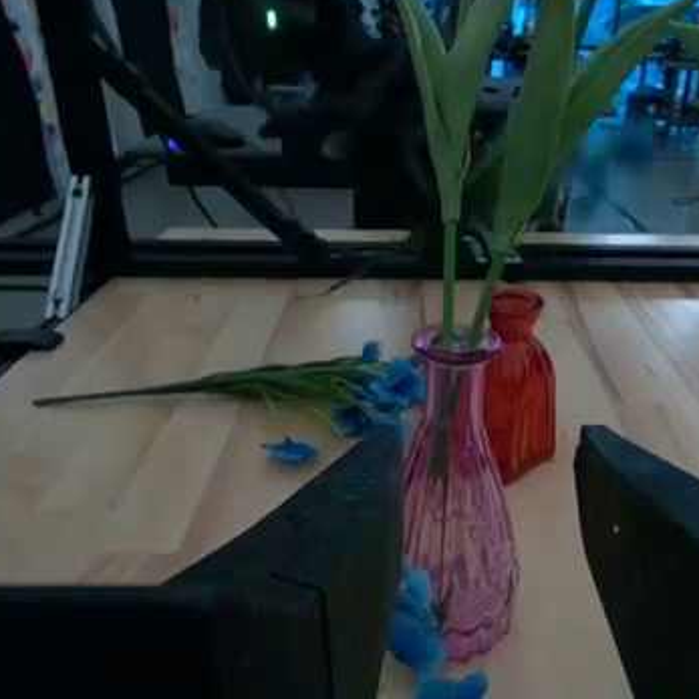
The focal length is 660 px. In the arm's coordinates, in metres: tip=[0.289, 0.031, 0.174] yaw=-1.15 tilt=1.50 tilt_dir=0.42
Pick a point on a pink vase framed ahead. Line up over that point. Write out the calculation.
Pink vase framed ahead: pixel (458, 498)
Spot straight below the gripper: below the image
Error right in the image ≈ 0.000 m
Error up in the image ≈ 0.124 m
Image right, in the arm's axes = (cos(yaw), sin(yaw)) = (cos(-1.15), sin(-1.15)) = (0.408, -0.913)
Image up, in the arm's axes = (-sin(yaw), cos(yaw)) = (0.913, 0.408)
Move = error right × image right + error up × image up = 0.000 × (0.408, -0.913) + 0.124 × (0.913, 0.408) = (0.113, 0.051) m
New position = tip + move = (0.289, 0.031) + (0.113, 0.051) = (0.402, 0.082) m
Distance to move = √(0.113² + 0.051²) = 0.124 m
Lined up to begin with (within 0.02 m)? 0.124 ≥ 0.02, so no
